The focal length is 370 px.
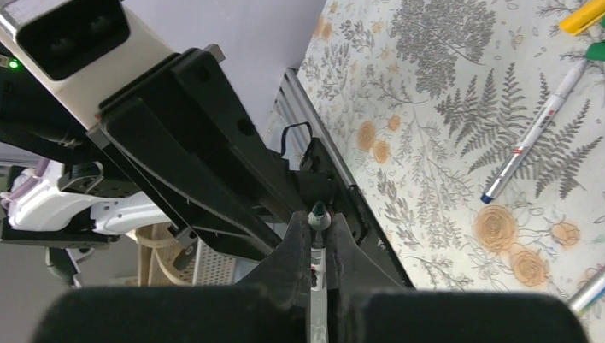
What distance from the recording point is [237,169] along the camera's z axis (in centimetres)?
19.8

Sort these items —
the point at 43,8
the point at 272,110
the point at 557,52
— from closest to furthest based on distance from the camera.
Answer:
the point at 43,8, the point at 557,52, the point at 272,110

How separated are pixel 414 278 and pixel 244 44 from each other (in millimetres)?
500

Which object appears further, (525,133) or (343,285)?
(525,133)

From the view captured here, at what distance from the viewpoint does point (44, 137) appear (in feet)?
0.765

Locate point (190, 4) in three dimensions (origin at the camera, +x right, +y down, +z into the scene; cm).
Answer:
(-18.0, -26.8, 60.5)

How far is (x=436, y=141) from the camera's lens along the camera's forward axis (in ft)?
1.220

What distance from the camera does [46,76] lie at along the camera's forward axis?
16.7 cm

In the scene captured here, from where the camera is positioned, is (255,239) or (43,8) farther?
(255,239)

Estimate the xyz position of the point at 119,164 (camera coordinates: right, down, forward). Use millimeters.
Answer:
(-95, -4, 198)

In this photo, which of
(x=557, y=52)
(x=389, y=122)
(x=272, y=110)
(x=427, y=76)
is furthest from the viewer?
(x=272, y=110)

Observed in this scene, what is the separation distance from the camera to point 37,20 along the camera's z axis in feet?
0.459

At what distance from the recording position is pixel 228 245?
0.707 ft

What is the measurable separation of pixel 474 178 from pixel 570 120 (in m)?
0.091

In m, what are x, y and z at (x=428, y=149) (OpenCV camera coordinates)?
(0.132, -0.023, 0.381)

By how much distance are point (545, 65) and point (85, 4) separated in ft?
0.996

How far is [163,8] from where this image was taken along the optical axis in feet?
1.963

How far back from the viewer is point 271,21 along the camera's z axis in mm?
659

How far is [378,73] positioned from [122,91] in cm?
34.9

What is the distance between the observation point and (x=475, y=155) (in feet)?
1.076

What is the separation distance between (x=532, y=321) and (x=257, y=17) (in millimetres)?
683

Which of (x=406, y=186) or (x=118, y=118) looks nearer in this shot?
(x=118, y=118)

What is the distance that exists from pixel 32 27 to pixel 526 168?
1.037ft
